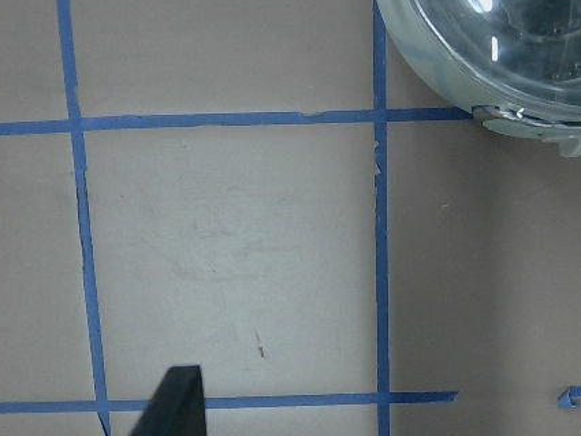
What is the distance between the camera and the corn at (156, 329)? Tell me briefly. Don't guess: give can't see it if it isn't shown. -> can't see it
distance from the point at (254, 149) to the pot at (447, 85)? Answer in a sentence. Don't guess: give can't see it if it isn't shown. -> In the real scene, the point at (254, 149) and the pot at (447, 85) are separated by 16.8 cm, point to point.
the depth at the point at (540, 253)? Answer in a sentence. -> Relative to the camera, the point at (540, 253) sits at a depth of 50.4 cm.
